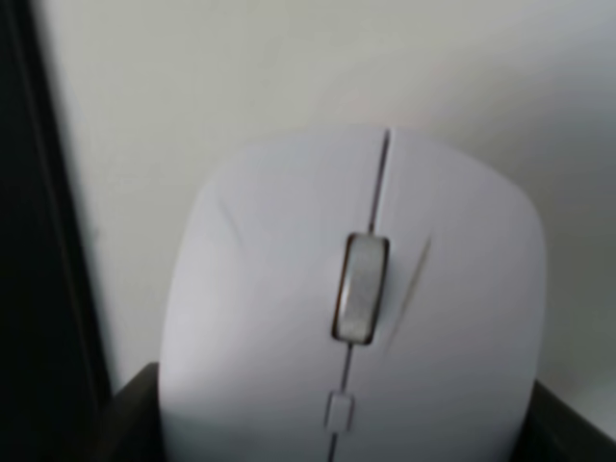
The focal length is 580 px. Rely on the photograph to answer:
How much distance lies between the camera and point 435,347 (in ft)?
0.26

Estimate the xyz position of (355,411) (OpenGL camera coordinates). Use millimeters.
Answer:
(7, -24, -81)

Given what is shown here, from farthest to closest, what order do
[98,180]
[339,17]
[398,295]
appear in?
[98,180] → [339,17] → [398,295]

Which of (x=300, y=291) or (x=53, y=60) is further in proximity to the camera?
(x=53, y=60)

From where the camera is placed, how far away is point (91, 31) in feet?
0.40

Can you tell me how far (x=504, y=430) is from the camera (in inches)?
3.33

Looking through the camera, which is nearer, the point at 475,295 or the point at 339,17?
the point at 475,295

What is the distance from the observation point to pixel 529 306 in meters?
0.08

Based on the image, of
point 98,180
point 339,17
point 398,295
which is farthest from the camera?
point 98,180

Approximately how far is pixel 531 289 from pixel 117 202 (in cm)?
9.6

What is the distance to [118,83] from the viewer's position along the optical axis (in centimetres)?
12.6

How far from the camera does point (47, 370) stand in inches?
6.30

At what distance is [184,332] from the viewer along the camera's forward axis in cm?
8.3

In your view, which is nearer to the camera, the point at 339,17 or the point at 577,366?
the point at 339,17

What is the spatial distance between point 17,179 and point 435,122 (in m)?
0.10

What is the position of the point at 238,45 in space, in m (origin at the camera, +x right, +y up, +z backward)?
(-0.014, 0.039, -0.119)

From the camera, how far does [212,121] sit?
12.7 cm

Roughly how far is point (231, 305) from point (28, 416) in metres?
0.12

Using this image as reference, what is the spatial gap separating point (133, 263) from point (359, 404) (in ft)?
0.28

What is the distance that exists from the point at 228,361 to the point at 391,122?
0.216 ft

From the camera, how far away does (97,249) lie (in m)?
0.14

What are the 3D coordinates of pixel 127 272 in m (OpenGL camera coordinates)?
(-0.045, -0.010, -0.147)
